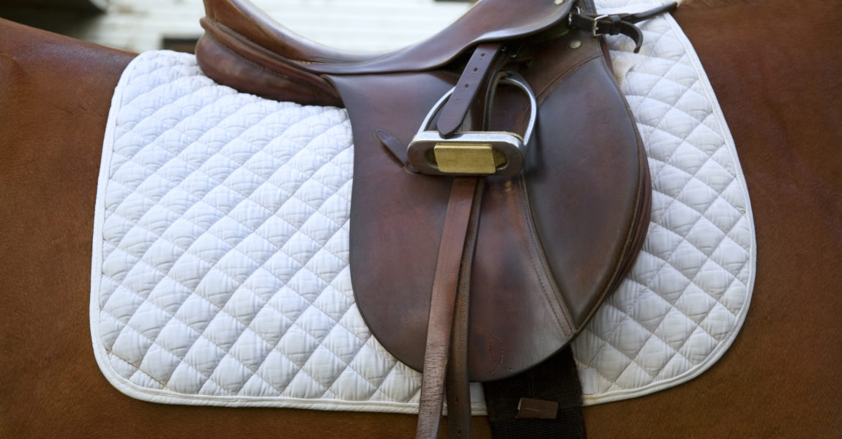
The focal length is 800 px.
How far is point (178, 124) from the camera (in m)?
0.924
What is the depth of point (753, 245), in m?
0.804
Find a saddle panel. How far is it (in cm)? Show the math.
Pixel: (520, 215)
Edges: (363, 316), (628, 112)
Size in pixels = √((628 - 363)² + (316 - 112)²) = 334 px
Real size ≈ 33.0 cm
Depth = focal length × real size / size in pixels = 800 × 33.0 / 334 = 79.0 cm
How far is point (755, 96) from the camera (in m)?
0.881
